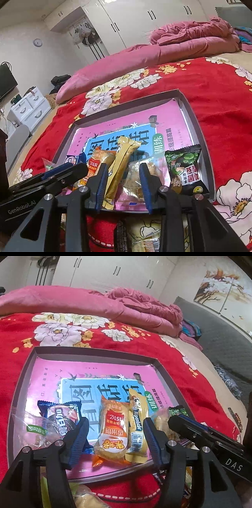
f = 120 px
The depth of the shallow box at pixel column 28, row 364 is 16 cm.
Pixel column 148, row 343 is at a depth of 45 cm.
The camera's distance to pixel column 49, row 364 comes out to 20 cm.
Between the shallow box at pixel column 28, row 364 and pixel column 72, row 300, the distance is 45 cm.
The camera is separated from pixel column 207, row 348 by 126 cm.
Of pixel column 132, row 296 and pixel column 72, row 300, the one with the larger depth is pixel column 132, row 296.
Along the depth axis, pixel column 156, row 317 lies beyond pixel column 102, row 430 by 59 cm.
